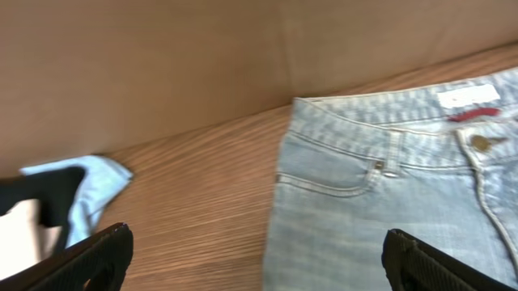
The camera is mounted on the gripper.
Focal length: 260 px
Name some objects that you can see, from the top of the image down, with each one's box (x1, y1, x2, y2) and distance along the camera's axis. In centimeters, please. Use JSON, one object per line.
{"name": "light blue cloth", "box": [263, 70, 518, 291], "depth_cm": 26.8}
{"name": "light blue cloth", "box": [20, 155, 133, 247], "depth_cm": 34.2}
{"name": "black cloth", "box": [0, 167, 85, 254], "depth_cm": 34.3}
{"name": "white cloth", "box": [0, 200, 41, 280], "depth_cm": 29.7}

